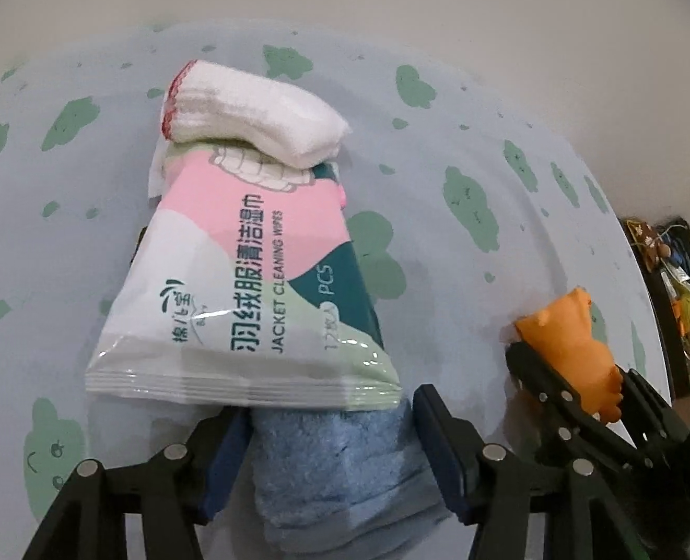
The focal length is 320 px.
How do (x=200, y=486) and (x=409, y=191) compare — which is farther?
(x=409, y=191)

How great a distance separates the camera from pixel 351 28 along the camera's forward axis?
0.26 metres

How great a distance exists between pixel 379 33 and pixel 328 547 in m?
0.40

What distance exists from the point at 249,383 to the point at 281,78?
231 mm

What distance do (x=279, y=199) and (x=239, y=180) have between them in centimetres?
1.7

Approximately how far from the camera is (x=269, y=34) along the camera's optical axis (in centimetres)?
23.8

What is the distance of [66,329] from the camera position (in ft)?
0.33

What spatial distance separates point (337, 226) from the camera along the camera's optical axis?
11.7cm

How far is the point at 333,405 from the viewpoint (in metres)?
0.08

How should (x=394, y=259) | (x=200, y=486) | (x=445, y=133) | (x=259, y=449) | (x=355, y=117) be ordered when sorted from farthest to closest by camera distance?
(x=445, y=133) > (x=355, y=117) > (x=394, y=259) > (x=259, y=449) > (x=200, y=486)

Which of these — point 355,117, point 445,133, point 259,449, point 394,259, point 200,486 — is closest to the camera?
point 200,486

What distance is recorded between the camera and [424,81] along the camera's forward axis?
0.27 m

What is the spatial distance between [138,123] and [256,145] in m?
0.12

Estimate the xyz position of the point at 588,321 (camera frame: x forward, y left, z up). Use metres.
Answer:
(0.139, -0.135, -0.020)

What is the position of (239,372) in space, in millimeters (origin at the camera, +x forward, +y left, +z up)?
(74, 26, -23)

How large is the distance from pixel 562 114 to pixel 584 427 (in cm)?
45.0

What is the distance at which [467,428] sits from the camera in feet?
0.28

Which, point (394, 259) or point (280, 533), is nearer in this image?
point (280, 533)

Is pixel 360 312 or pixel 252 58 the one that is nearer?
pixel 360 312

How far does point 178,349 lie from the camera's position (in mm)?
69

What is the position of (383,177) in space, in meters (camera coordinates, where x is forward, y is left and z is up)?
(0.191, -0.024, 0.064)

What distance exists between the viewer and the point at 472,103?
28.8 centimetres

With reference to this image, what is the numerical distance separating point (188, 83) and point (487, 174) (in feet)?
0.73
